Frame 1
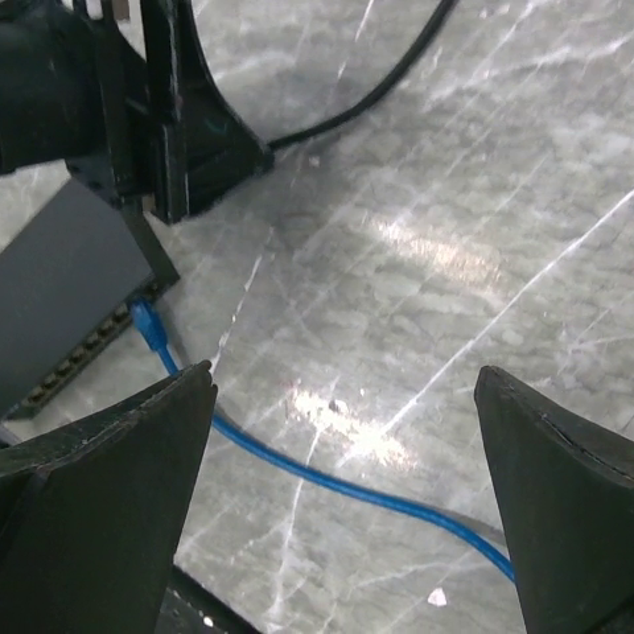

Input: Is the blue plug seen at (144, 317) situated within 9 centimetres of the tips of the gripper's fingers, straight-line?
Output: no
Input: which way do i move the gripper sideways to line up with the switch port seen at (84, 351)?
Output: left
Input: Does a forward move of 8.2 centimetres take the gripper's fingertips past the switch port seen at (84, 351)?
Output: no
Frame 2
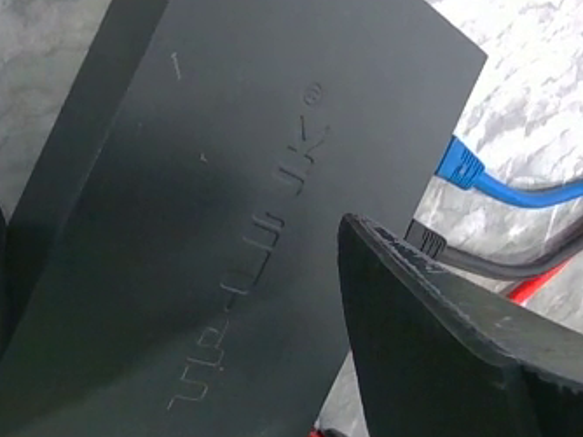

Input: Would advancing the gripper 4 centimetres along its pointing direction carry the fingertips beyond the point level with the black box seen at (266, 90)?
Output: yes
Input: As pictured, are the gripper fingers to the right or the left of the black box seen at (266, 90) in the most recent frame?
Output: left
